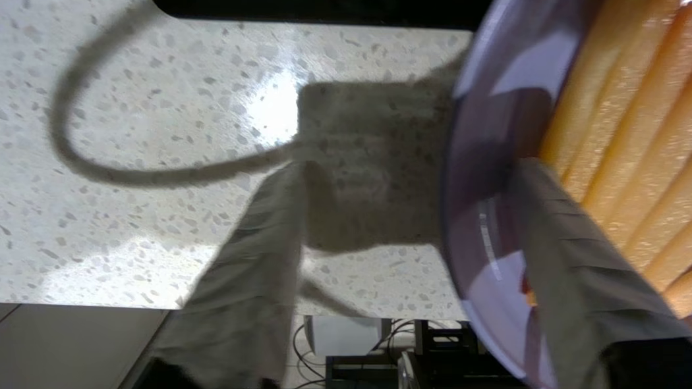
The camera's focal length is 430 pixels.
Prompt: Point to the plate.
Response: (493, 158)

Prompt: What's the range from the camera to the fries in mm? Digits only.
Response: 115

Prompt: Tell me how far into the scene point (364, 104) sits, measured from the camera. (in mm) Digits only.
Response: 123

